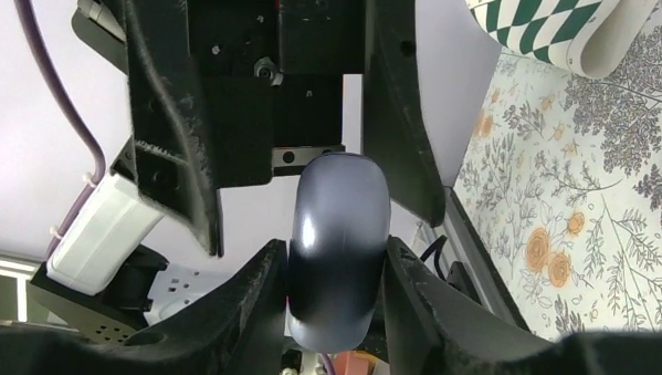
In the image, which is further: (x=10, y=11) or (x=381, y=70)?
(x=10, y=11)

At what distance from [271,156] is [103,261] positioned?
276mm

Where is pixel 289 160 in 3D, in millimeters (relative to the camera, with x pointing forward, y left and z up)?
(235, 21, 13)

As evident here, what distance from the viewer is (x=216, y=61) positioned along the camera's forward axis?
0.210 m

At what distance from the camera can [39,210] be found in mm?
804

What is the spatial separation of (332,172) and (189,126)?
5.7 cm

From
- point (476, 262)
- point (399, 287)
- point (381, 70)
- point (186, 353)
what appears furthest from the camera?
point (476, 262)

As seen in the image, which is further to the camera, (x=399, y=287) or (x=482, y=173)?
(x=482, y=173)

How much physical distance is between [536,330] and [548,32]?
26.3cm

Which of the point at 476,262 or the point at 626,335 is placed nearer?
the point at 626,335

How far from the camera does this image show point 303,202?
0.129 meters

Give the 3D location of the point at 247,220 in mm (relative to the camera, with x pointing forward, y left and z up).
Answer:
(801, 140, -56)

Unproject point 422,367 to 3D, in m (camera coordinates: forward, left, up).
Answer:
(0.079, -0.015, -0.030)

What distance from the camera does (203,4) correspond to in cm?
20.6

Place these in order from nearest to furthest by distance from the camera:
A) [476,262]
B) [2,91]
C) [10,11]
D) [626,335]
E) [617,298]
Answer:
[626,335] < [617,298] < [476,262] < [10,11] < [2,91]

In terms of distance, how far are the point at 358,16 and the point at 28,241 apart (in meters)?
0.831

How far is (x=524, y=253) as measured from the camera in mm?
433

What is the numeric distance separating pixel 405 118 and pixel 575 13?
1.018 feet

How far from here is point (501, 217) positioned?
49.9cm

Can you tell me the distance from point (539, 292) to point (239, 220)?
0.523 meters

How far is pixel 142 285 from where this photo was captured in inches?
19.01

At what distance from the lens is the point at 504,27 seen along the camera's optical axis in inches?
21.09

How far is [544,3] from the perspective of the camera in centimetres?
47.3
